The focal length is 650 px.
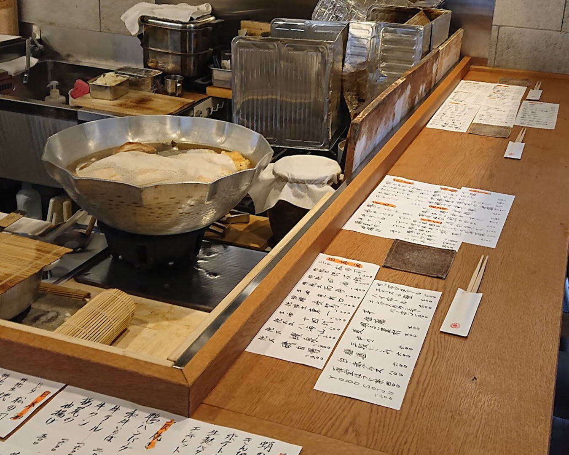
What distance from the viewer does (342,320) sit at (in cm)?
137

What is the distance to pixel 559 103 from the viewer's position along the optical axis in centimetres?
338

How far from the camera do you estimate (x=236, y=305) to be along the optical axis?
1288mm

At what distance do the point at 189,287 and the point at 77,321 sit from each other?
1.34 ft

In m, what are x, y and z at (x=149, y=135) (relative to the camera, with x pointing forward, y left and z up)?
(2.03, 0.42, 0.29)

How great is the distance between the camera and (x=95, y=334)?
1.37 metres

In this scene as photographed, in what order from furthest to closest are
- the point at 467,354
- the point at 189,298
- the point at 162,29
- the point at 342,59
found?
the point at 162,29 → the point at 342,59 → the point at 189,298 → the point at 467,354

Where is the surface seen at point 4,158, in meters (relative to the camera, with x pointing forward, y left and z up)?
(3.86, 1.67, 0.41)

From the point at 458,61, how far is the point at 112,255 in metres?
2.80

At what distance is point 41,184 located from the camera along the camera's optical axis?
3859 millimetres

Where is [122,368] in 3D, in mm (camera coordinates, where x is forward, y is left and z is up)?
(1036, 258, -225)

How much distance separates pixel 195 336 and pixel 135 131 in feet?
3.41

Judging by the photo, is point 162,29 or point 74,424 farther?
point 162,29

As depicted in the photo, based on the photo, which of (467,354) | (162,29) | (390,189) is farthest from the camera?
(162,29)

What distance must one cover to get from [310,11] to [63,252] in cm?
304

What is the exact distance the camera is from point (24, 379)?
43.1 inches

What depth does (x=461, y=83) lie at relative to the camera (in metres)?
3.68

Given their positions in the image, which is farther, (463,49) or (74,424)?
(463,49)

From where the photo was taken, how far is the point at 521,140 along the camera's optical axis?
271cm

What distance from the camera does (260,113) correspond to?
2.96 metres

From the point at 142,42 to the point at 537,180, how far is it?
8.87 ft

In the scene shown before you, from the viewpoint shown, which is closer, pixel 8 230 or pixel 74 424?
pixel 74 424

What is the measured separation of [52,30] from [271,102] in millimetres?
2585
